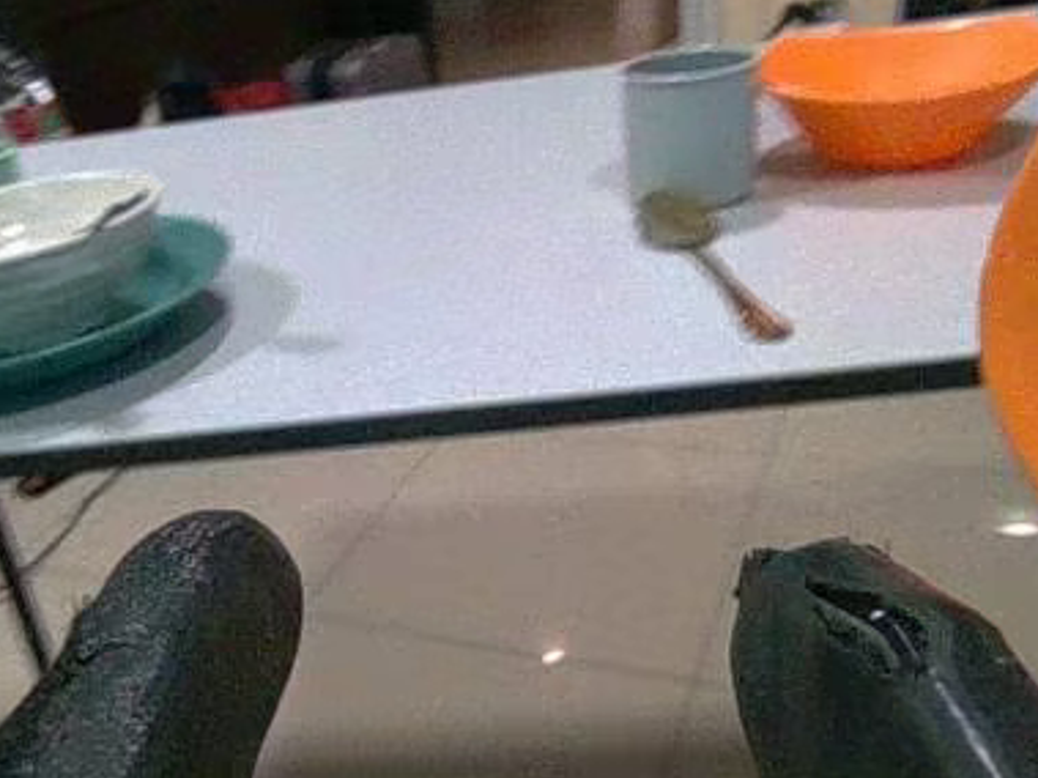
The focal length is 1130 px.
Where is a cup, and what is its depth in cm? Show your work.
Location: (688, 94)
Edges: (625, 127), (754, 127)
Apparent size = 754 - 625 = 129 px
Actual size ~ 7.0 cm
Distance from the camera = focal length * actual size / apparent size = 1130 * 7.0 / 129 = 61.3 cm
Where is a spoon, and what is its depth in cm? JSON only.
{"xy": [675, 223], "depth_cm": 60.1}
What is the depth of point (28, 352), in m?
0.555
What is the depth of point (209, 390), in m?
0.523
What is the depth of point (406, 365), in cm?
51.0
